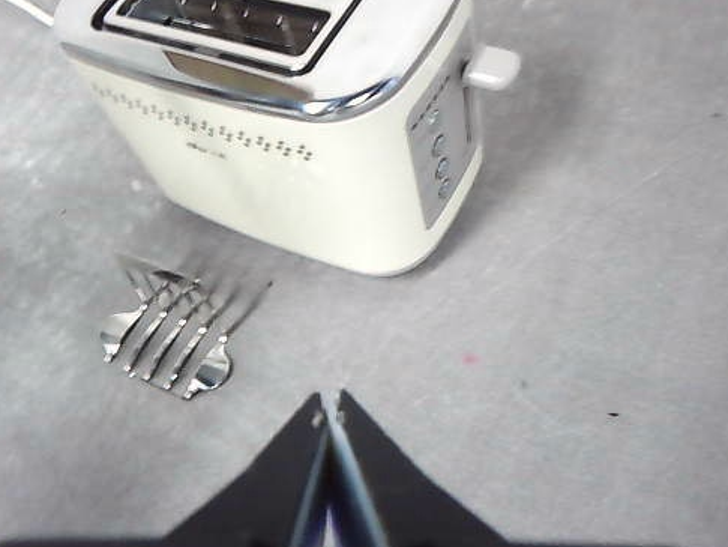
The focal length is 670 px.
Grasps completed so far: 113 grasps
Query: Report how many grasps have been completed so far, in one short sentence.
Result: So far, 113 grasps have been completed.
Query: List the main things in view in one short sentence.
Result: A cream toaster and a shiny metal rack-like object sit on a grey surface, with dark gripper fingers at the bottom edge.
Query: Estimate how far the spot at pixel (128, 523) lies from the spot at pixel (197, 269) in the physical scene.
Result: 19.0 cm.
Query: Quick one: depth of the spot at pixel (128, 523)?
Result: 42.8 cm.
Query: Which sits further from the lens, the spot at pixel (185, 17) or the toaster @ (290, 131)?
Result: The spot at pixel (185, 17).
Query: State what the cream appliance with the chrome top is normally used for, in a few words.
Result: Toasting bread
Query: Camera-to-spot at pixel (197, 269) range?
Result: 52.2 cm.
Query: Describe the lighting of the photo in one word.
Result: Bright
